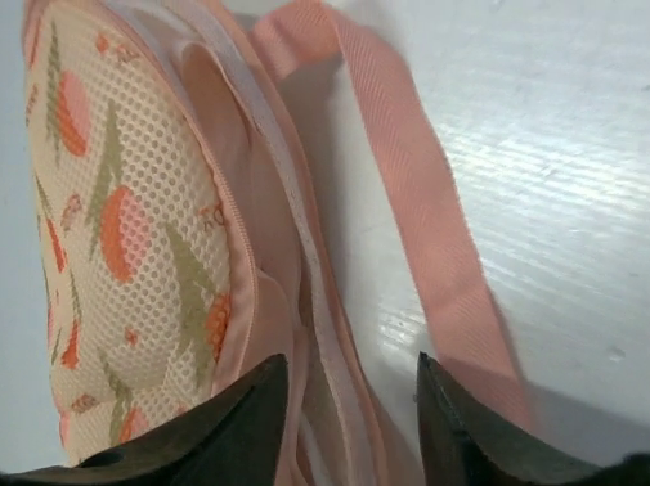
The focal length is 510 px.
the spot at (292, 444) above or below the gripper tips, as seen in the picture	below
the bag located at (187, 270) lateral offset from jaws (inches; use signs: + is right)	-2
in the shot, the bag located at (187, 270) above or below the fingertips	above
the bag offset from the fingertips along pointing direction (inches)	1
